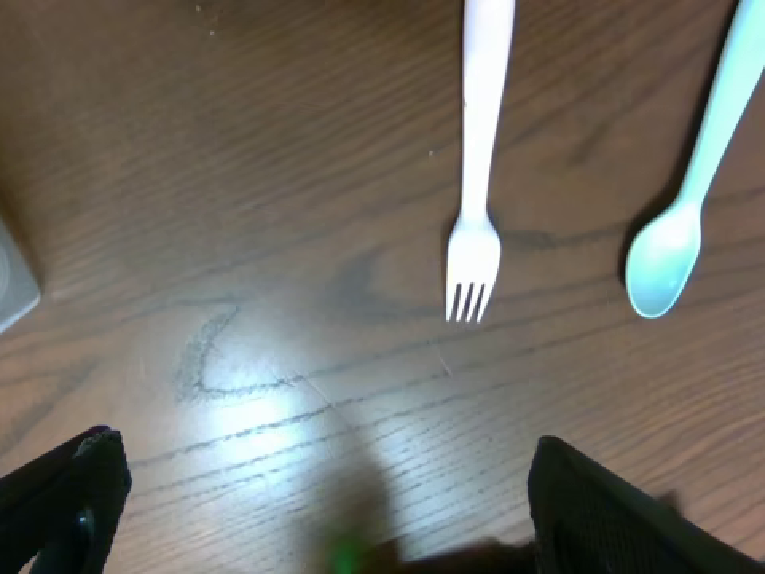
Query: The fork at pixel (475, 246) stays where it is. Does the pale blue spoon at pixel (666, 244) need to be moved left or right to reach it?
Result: left
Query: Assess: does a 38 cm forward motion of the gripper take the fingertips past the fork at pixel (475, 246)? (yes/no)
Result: yes
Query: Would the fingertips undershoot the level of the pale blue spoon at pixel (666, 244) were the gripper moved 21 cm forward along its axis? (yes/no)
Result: no
